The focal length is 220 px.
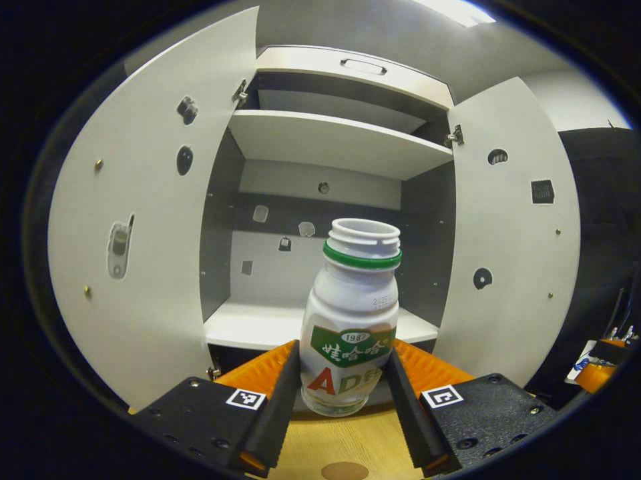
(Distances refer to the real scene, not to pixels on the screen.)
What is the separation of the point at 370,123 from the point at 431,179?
26.9cm

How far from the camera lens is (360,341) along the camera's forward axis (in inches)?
3.29

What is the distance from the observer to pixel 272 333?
0.353 m

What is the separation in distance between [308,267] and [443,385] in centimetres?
53.6

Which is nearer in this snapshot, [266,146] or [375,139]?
[375,139]

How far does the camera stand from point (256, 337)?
1.062 ft

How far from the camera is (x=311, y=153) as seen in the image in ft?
1.623

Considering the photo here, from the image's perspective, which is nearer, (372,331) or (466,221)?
(372,331)

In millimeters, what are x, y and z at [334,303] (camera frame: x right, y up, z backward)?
(5, -30, -85)

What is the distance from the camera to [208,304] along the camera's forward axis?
0.361 metres

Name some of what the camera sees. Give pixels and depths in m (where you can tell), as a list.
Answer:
- drink bottle (351,320): 0.082 m
- open cabinet (344,143): 0.423 m
- wooden worktop (344,443)

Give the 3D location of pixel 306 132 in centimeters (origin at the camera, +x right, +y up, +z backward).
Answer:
(-3.5, 24.9, -38.5)

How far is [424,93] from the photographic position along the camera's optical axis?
356 mm

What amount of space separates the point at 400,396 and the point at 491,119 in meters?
0.491

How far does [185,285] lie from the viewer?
0.254 meters

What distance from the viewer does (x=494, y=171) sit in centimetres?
26.6

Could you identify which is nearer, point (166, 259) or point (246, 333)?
point (166, 259)

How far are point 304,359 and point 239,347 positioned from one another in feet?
0.846
